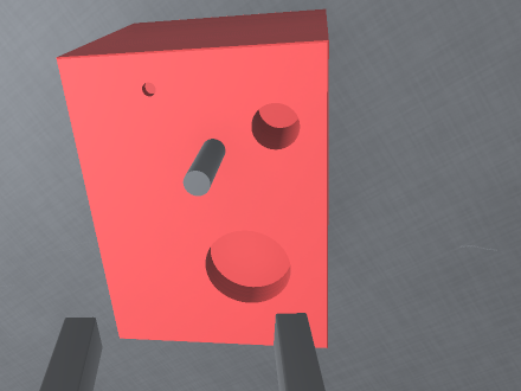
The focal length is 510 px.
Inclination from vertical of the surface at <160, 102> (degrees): 90
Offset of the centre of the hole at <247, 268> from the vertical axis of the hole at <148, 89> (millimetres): 73
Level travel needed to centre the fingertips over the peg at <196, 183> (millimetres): 35
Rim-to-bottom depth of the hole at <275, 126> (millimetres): 22
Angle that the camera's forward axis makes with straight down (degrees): 26
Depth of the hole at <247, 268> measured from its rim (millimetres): 10
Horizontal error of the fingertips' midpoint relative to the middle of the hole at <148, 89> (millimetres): 59
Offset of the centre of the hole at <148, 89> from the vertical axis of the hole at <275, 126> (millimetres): 42
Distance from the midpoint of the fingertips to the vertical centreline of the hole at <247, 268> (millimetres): 15
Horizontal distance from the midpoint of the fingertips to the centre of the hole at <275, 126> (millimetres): 48
